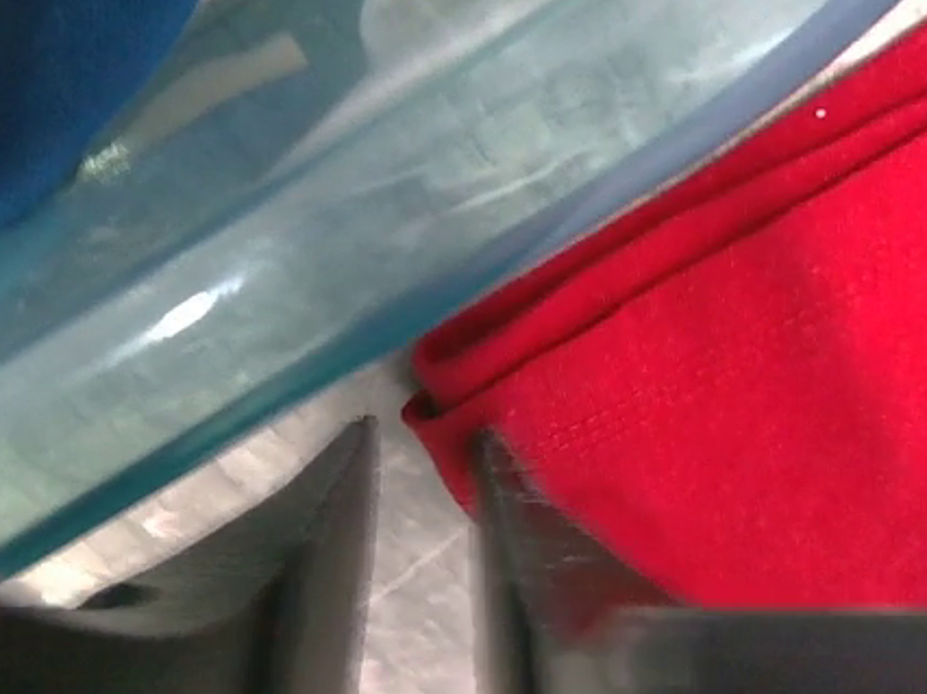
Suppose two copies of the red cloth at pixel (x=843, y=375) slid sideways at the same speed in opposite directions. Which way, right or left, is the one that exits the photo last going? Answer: left
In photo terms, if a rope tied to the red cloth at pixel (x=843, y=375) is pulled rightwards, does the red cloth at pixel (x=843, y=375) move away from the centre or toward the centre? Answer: away from the centre
